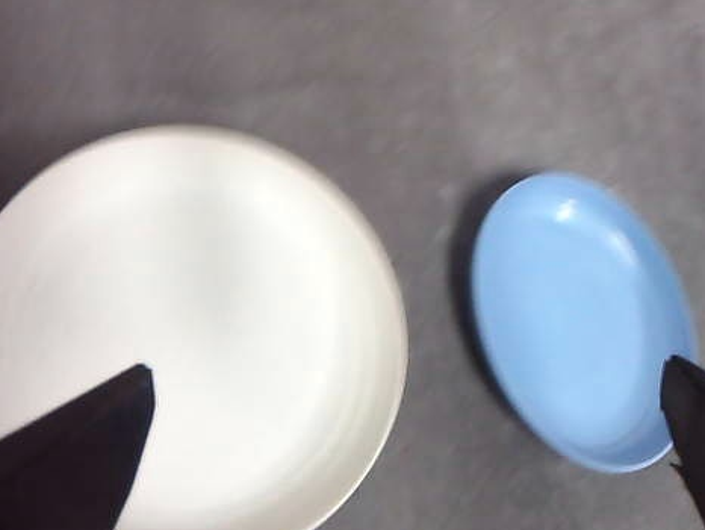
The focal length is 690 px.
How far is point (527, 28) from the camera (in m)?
0.577
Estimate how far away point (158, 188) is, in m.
0.348
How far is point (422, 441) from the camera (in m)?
0.384
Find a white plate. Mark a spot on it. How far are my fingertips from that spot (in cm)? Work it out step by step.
Where the fingertips would meet: pixel (416, 379), depth: about 12.3 cm
White plate: pixel (180, 341), depth: about 33.2 cm
Forward = object depth - fingertip depth = 33.2 - 12.3 = 20.9 cm
Right of the fingertips: about -11.2 cm
Down from the fingertips: about 3.2 cm
Straight-line distance = sqrt(forward^2 + right^2 + down^2) = sqrt(20.9^2 + (-11.2)^2 + 3.2^2) = 23.9 cm
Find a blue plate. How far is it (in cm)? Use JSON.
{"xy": [581, 318], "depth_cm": 47.7}
